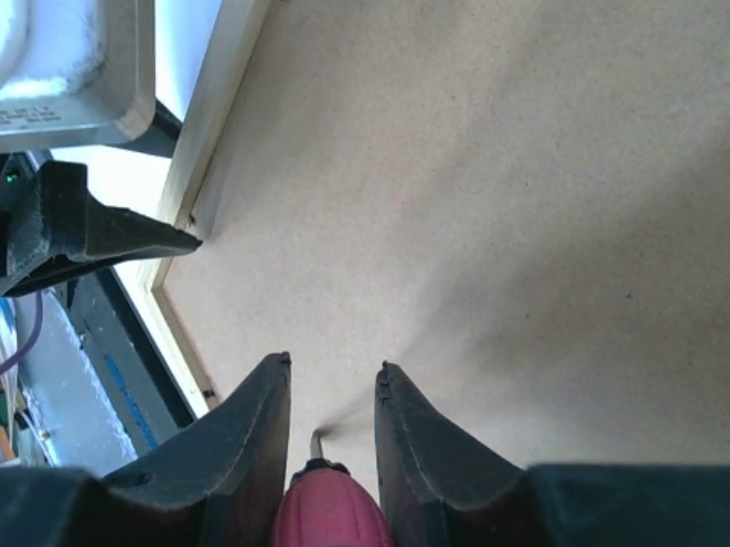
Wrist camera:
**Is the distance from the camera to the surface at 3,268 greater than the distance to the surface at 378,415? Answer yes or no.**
yes

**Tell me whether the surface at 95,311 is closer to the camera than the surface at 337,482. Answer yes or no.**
no

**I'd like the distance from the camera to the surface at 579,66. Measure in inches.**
4.7

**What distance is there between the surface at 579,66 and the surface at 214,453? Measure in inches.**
3.9

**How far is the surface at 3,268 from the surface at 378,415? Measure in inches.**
5.6

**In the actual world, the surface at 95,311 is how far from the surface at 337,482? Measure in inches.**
15.8

